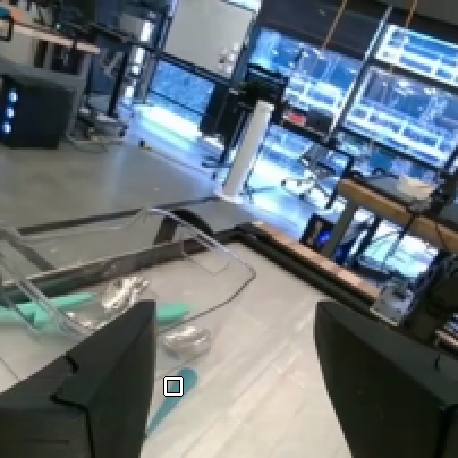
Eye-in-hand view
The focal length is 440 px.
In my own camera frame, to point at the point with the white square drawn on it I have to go down.
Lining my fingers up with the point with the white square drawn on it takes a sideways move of 1.4 in to the left.
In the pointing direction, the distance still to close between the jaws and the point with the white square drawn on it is 10.6 in.
